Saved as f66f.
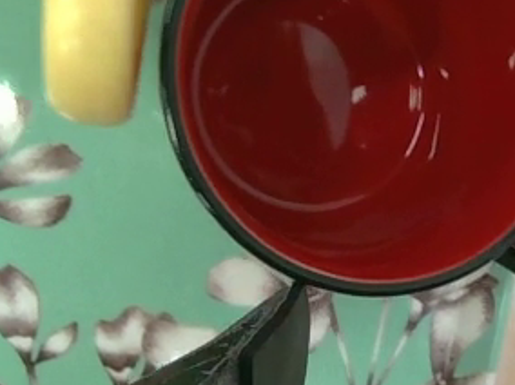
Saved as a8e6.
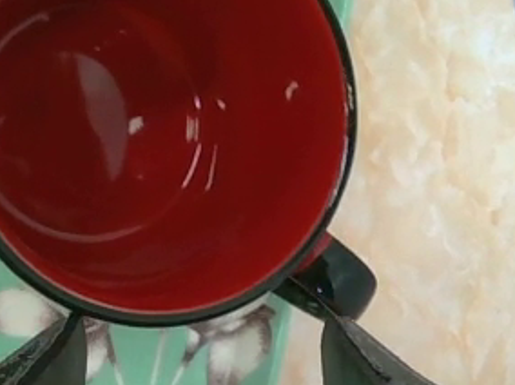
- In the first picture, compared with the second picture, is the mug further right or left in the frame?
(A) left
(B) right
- (B) right
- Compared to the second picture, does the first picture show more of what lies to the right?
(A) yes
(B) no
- (B) no
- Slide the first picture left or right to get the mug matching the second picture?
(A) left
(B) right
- (A) left
